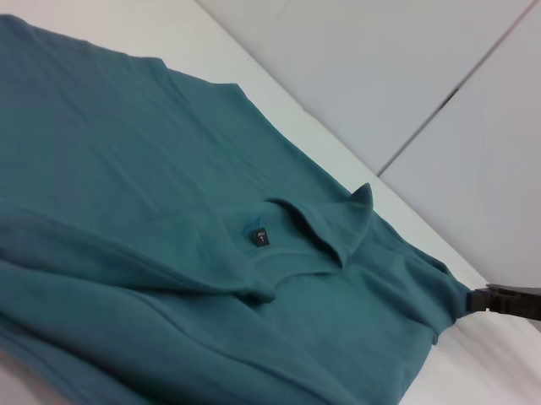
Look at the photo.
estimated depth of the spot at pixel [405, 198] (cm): 93.1
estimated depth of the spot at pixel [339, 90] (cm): 99.7
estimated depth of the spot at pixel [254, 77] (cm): 95.5
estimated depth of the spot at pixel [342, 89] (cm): 99.4
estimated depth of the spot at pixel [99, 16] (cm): 62.6
